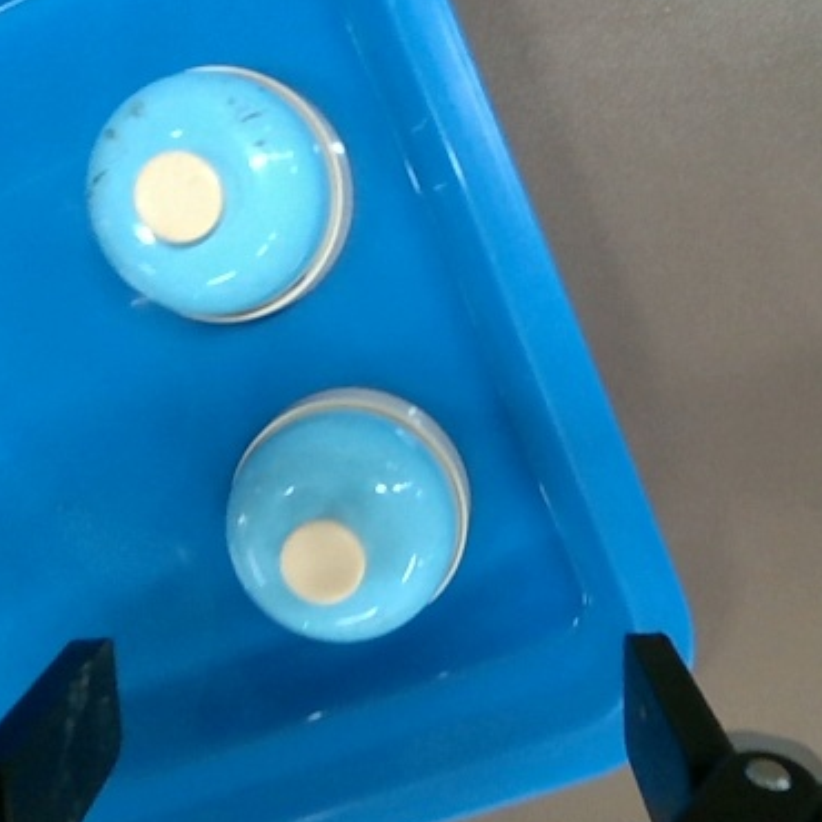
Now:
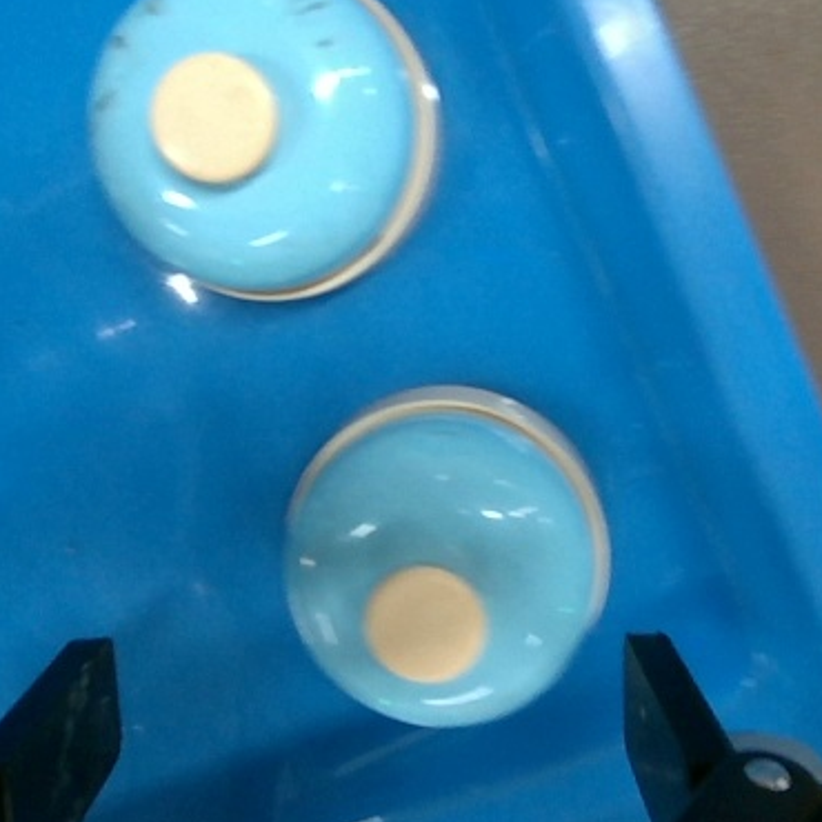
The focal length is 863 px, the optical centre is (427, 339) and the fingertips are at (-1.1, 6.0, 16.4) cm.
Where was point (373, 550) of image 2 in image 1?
[288, 510]
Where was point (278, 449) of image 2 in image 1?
[226, 435]
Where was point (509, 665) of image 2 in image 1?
[388, 594]
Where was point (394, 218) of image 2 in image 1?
[316, 259]
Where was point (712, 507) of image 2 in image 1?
[547, 483]
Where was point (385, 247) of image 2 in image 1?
[308, 282]
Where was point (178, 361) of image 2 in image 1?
[156, 368]
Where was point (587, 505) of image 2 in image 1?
[454, 477]
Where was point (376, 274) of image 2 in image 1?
[304, 299]
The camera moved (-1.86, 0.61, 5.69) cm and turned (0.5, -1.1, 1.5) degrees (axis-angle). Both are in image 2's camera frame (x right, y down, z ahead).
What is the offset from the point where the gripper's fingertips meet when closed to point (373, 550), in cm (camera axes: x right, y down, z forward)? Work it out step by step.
Match in image 1: (288, 510)
Lens distortion: small
Corrected for the turn = (288, 510) rotated by (-0.5, 1.1, -1.5) degrees = (309, 521)
Parallax in x = 309 - 373 = -64 px
Pixels from centre = 309 - 427 = -118 px
Depth = (focal length · move right - pixels from centre · move ahead) / parallax = (863 · (-1.86) - (-118) · 5.69) / (-64) = (-1605.18 - (-671.42)) / (-64) = -933.76 / (-64) = 14.6 cm
Right of the camera = (x - centre x) · depth / focal length = (373 - 427) · 14.6 / 863 = -0.9 cm
Down from the camera = (y - centre y) · depth / focal length = (550 - 339) · 14.6 / 863 = 3.6 cm
From the fingertips = (right, down, depth) - fingertips = (-0.9, 3.6, 14.6) - (-1.1, 6.0, 16.4) = (0.2, -2.4, -1.8) cm
Between the fingers? no
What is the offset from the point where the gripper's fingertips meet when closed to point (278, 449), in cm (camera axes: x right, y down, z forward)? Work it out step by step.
Match in image 1: (226, 435)
Lens distortion: small
Corrected for the turn = (226, 435) rotated by (-0.5, 1.1, -1.5) degrees = (246, 447)
Parallax in x = 246 - 278 = -32 px
Pixels from centre = 246 - 427 = -181 px
Depth = (focal length · move right - pixels from centre · move ahead) / parallax = (863 · (-1.86) - (-181) · 5.69) / (-32) = (-1605.18 - (-1029.89)) / (-32) = -575.29 / (-32) = 18.0 cm
Right of the camera = (x - centre x) · depth / focal length = (278 - 427) · 18.0 / 863 = -3.1 cm
Down from the camera = (y - centre y) · depth / focal length = (449 - 339) · 18.0 / 863 = 2.3 cm
From the fingertips = (right, down, depth) - fingertips = (-3.1, 2.3, 18.0) - (-1.1, 6.0, 16.4) = (-2.0, -3.7, 1.6) cm
Between the fingers? no
